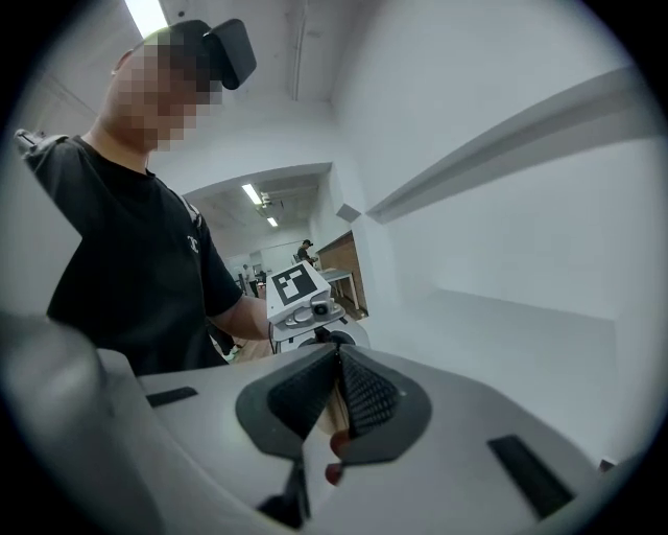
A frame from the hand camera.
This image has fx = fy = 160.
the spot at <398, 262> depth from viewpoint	151.8 centimetres
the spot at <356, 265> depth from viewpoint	279.2 centimetres
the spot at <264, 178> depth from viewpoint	160.0 centimetres
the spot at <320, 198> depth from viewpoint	351.4 centimetres
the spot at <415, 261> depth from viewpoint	126.2 centimetres
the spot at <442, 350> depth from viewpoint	46.6 centimetres
